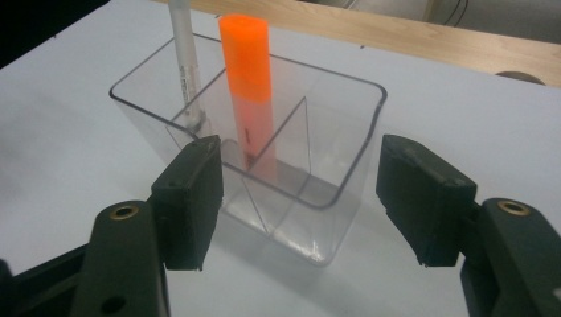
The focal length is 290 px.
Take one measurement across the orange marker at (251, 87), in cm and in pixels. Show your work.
Physical size ≈ 2.4 cm
Edge pixels: (229, 91), (270, 85)
Apparent size = √((270 - 229)² + (91 - 85)²) = 41 px
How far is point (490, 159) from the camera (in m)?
0.215
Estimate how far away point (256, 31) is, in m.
0.131
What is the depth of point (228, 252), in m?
0.195
